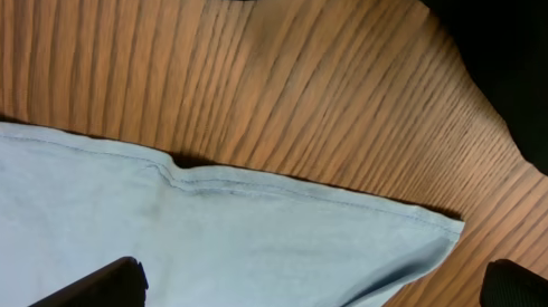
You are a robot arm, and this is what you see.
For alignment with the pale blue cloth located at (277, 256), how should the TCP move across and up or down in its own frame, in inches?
You'd move 1.0 in left and 4.1 in down.

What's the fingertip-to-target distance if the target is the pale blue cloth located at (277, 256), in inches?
It measures 6.4 in.

